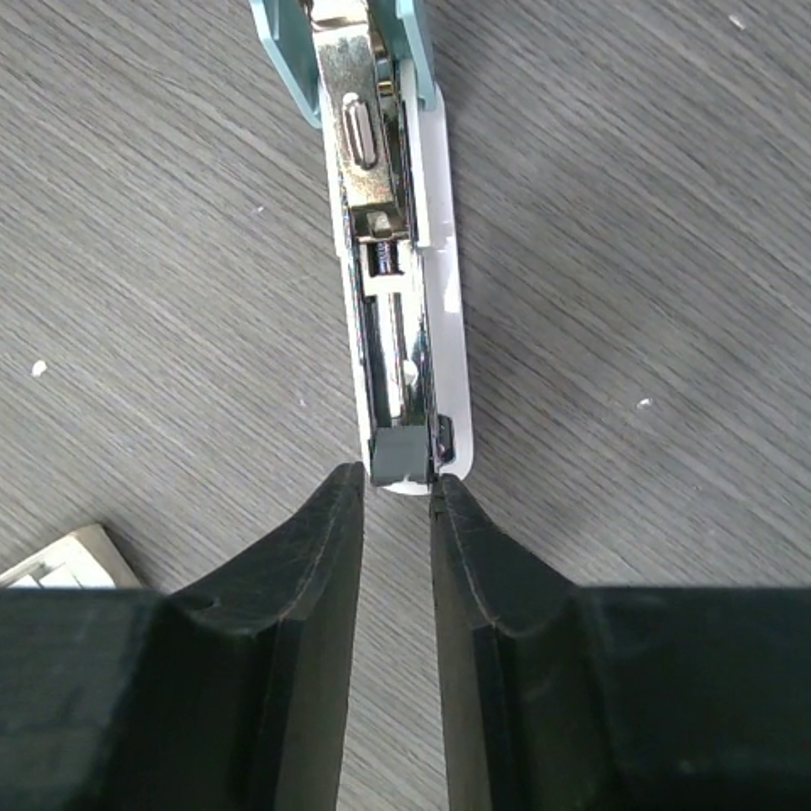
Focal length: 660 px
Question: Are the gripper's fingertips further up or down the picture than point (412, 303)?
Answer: In the picture, the gripper's fingertips appear further down.

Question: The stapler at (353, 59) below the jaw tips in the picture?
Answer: No.

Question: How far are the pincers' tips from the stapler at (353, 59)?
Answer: Measured from the fingertips, the stapler at (353, 59) is 8.7 centimetres away.

